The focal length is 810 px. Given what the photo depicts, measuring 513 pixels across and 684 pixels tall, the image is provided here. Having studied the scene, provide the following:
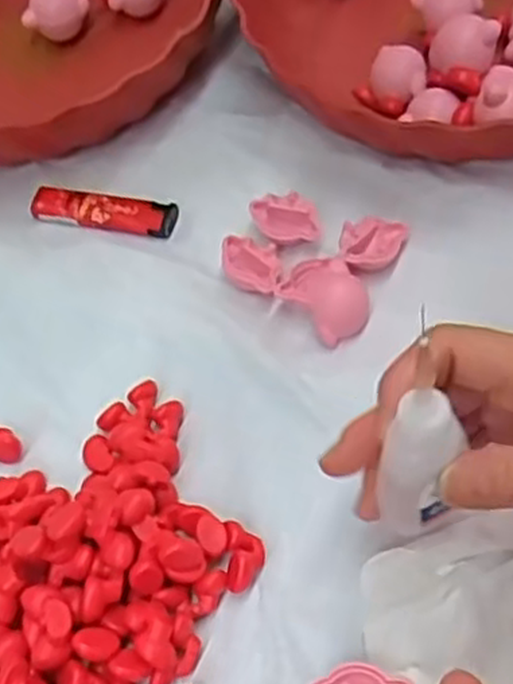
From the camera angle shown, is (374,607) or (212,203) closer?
(374,607)

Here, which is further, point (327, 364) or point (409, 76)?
point (409, 76)

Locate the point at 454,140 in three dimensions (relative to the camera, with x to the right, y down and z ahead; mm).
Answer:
(92, -90, 397)

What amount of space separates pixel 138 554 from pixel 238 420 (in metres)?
0.084

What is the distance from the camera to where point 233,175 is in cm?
44.5

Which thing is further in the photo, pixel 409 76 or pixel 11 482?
pixel 409 76

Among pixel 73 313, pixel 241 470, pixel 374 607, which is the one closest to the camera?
pixel 374 607

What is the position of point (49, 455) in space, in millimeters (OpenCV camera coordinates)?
(-95, 54, 374)

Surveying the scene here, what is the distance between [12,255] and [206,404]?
13.6 centimetres

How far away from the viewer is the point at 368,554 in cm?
32.1

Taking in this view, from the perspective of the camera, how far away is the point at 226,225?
43.2 cm

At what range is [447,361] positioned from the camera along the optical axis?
270 mm

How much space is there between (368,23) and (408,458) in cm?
34.8

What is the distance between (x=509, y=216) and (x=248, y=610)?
9.10 inches

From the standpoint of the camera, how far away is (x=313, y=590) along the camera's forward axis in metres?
0.319

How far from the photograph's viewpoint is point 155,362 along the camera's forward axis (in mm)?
389

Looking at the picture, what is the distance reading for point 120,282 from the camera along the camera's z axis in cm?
41.4

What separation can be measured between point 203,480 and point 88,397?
7.1 centimetres

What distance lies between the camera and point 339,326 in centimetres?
37.6

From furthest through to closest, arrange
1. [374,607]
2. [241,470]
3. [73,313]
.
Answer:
[73,313] → [241,470] → [374,607]

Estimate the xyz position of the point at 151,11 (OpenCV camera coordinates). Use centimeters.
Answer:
(-6.0, -18.7, 52.1)

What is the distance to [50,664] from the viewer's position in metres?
0.289

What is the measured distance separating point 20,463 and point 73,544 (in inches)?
3.05
